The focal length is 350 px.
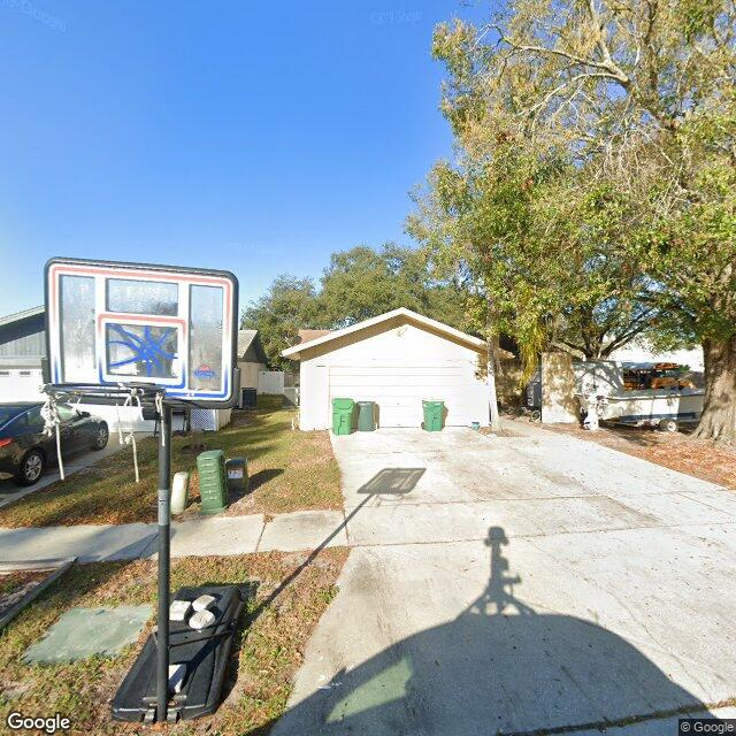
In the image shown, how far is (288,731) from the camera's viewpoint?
218 centimetres

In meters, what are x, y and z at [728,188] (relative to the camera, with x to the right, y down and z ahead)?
(6.01, -3.00, 5.86)

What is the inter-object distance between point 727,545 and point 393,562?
167 inches

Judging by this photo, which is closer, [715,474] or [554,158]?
[715,474]

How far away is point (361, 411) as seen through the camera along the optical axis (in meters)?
11.4

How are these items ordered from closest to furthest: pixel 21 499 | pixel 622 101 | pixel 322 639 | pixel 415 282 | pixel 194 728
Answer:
pixel 194 728 → pixel 322 639 → pixel 21 499 → pixel 622 101 → pixel 415 282

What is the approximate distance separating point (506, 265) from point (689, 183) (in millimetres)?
3908

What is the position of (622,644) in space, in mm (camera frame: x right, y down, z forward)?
(2084, 2262, 2873)

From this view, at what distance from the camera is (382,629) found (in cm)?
300

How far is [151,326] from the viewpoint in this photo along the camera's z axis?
7.70 ft

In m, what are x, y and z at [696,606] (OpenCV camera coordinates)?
(3.10, 2.25, 3.31)

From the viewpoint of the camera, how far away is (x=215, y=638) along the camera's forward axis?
274 cm

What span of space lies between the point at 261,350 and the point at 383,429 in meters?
16.7

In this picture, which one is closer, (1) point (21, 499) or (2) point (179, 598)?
(2) point (179, 598)

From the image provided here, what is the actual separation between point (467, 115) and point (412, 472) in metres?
10.5

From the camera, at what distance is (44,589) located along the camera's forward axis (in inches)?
139

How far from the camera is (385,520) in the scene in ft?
16.6

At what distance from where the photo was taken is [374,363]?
1203cm

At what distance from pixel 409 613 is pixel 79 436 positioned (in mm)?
8857

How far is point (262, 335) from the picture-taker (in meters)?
32.6

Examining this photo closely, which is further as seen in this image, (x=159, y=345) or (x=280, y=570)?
(x=280, y=570)

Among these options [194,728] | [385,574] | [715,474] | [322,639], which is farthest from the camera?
[715,474]

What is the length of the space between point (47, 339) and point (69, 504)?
5058mm
